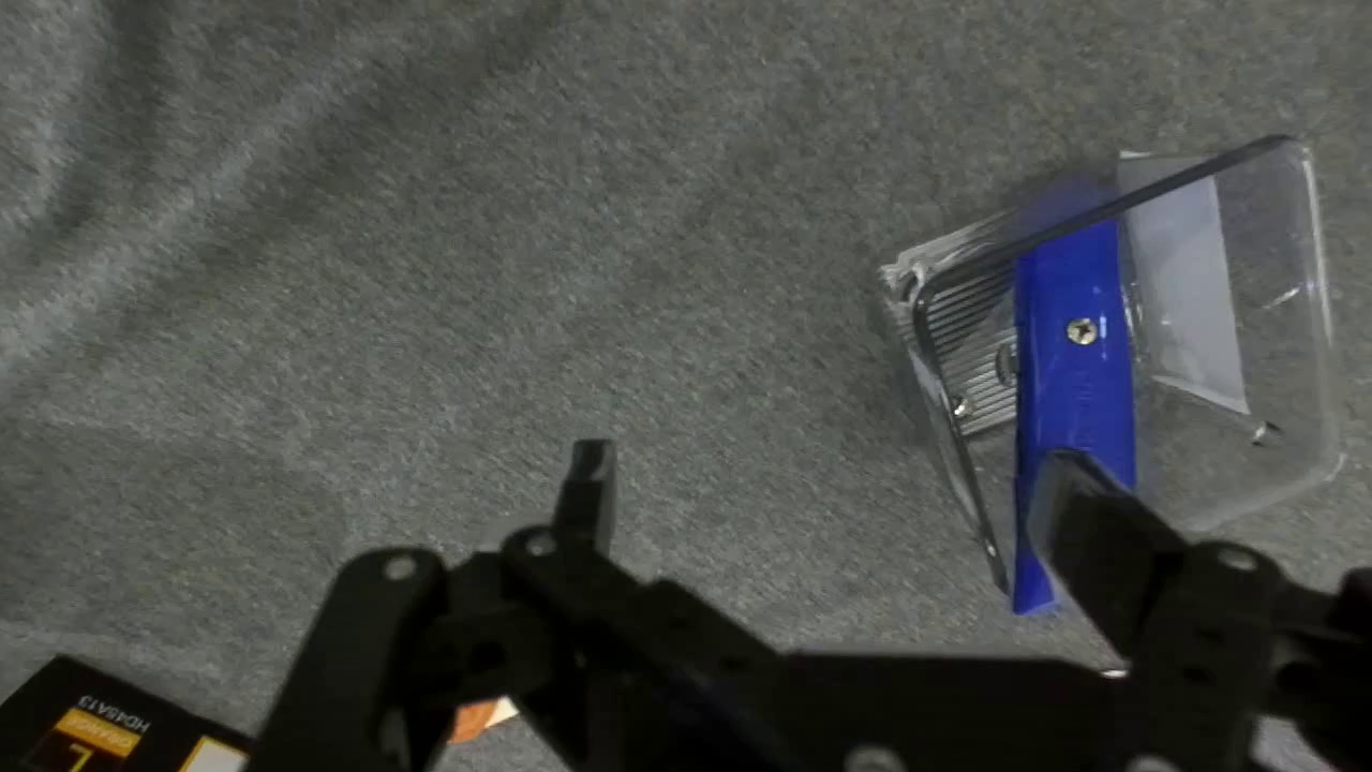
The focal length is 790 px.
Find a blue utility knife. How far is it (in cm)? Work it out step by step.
Pixel: (1074, 400)
Edge pixels: (1017, 416), (1134, 417)
Span in the image = √((1134 - 1017)² + (417 - 416)²) = 117 px
Physical span ≈ 3.2 cm
Depth = focal length × physical span / span in the image = 790 × 3.2 / 117 = 21.6 cm
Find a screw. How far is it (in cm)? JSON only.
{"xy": [398, 569], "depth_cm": 10.5}
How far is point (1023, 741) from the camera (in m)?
0.08
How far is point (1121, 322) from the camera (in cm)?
21.8
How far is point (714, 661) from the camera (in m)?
0.09
